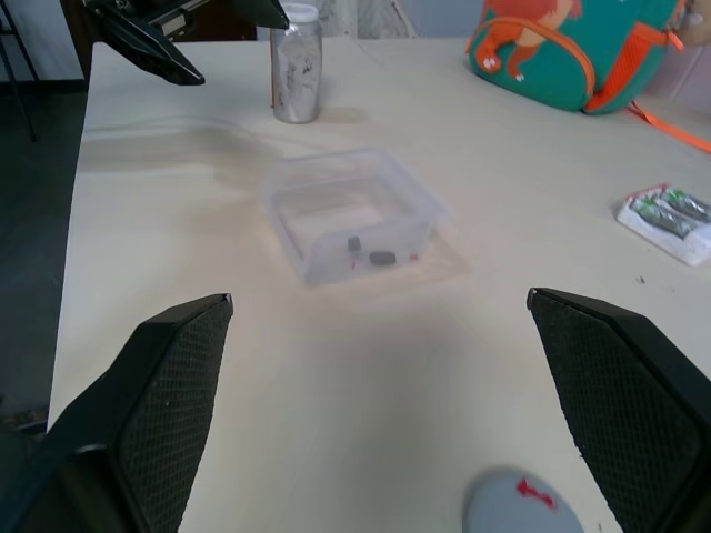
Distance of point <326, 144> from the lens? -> ~444mm
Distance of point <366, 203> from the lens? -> ~367mm
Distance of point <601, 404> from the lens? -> ~75mm
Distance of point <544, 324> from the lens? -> ~96mm
